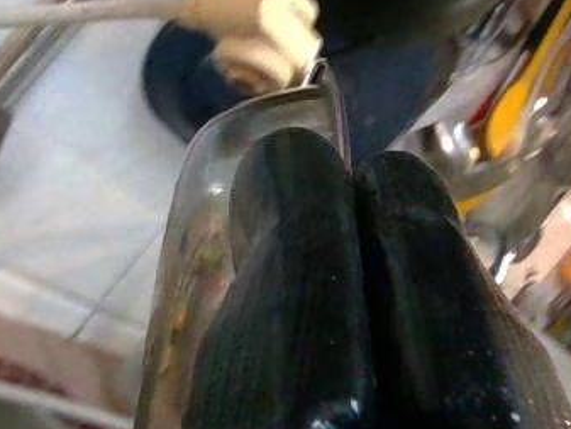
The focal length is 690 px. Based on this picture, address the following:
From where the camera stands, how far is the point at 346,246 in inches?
2.70

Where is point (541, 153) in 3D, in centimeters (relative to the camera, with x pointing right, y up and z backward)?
(32.2, 7.7, -84.8)

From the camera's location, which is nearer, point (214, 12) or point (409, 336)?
point (409, 336)

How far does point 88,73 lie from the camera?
500mm

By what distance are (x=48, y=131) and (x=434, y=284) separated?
0.484 metres

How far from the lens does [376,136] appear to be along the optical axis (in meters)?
0.642

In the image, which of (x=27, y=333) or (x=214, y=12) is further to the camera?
(x=27, y=333)

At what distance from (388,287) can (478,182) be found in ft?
2.437

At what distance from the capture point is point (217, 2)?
33.5 centimetres

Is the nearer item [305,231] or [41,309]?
[305,231]

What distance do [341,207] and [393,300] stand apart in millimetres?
12

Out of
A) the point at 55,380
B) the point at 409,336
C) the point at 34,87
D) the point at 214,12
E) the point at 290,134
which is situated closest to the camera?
the point at 409,336

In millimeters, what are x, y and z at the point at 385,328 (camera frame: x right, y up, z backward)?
(10, -11, -67)

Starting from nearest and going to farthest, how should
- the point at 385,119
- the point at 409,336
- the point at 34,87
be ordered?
1. the point at 409,336
2. the point at 34,87
3. the point at 385,119

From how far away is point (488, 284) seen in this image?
0.072 m

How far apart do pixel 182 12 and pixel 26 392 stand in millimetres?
301

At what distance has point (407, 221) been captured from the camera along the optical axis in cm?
7.5

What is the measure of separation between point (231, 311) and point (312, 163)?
23 mm

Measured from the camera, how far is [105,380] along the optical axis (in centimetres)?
60.4

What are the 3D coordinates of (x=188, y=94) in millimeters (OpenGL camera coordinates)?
(-75, 93, -525)

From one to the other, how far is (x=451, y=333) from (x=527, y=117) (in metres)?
0.756

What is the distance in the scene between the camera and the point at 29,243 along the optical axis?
0.548 meters

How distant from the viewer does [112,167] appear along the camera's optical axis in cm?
56.0
